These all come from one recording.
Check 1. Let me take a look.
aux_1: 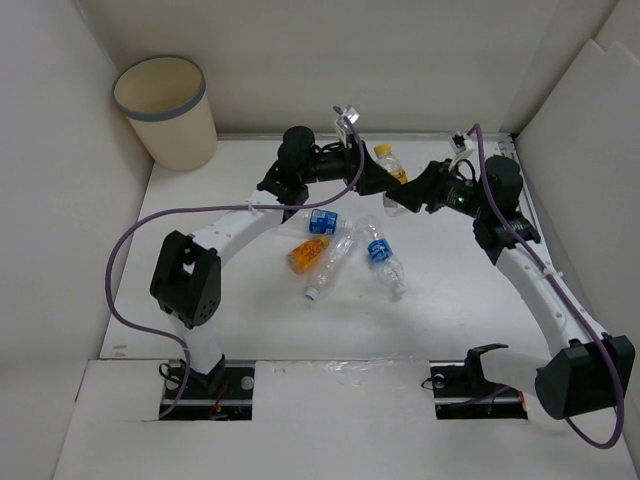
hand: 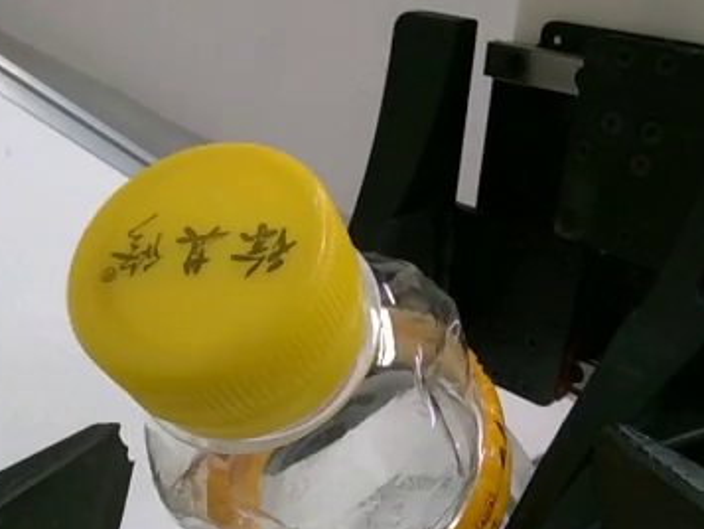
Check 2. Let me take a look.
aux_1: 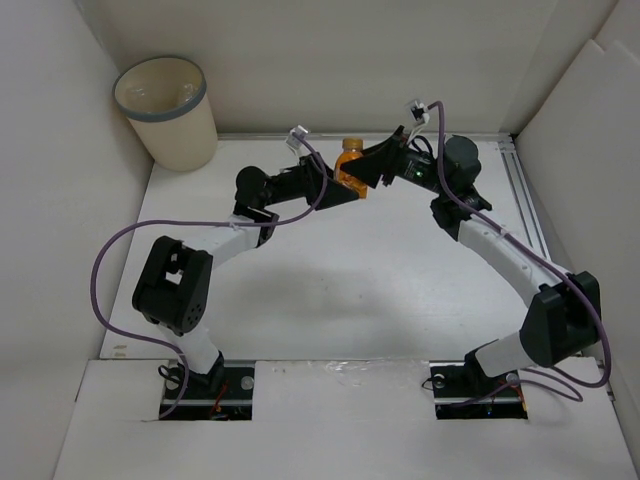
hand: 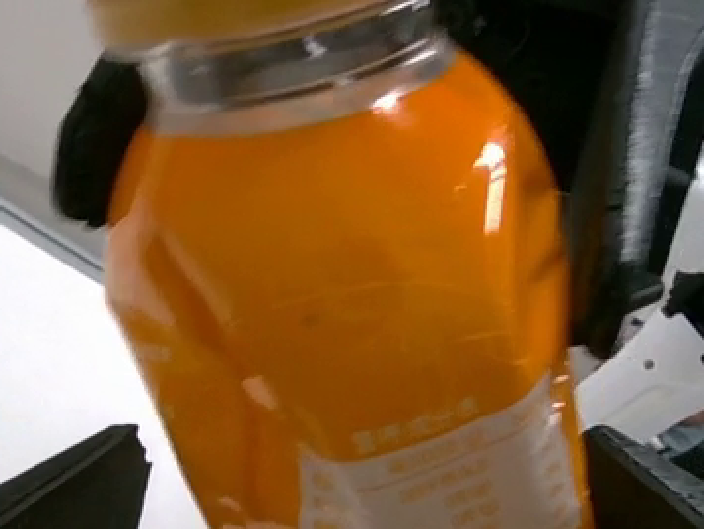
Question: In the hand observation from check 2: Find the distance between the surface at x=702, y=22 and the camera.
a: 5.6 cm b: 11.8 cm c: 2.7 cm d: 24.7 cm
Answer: b

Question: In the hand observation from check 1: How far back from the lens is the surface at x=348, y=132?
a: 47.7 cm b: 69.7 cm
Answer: b

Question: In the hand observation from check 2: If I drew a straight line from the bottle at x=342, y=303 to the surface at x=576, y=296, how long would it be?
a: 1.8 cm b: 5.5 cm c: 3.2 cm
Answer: c

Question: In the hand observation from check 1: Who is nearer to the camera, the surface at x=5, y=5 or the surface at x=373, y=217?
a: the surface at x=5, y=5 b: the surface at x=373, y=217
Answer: b

